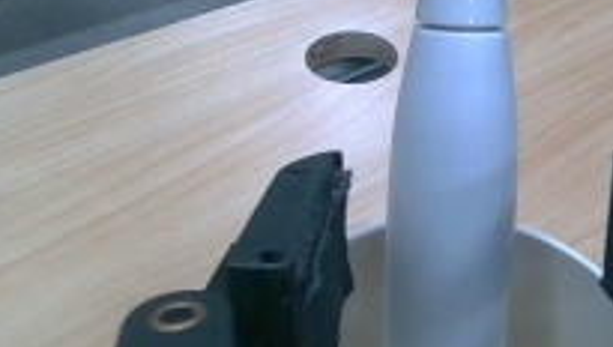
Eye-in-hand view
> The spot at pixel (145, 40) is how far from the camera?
36.8 cm.
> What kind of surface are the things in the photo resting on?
They are on a light-coloured surface with a wood grain.
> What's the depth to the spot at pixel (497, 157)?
9.2 cm.
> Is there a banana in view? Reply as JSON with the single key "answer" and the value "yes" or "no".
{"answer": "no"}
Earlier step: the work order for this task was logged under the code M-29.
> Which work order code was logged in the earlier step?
Code M-29
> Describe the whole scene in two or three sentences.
A tall, smooth, pale bottle-like object stands upright in a round white container on a light wood-grain surface. Black gripper parts are visible to the left and at the right edge. Behind them, the surface has a round hole cut into it.
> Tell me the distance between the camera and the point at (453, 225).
9.3 cm.
